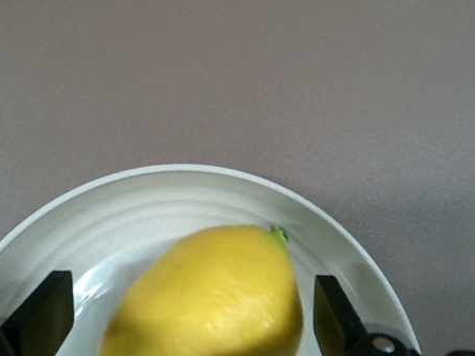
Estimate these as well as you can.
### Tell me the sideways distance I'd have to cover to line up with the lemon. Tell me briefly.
Looks like 0.8 cm to the right.

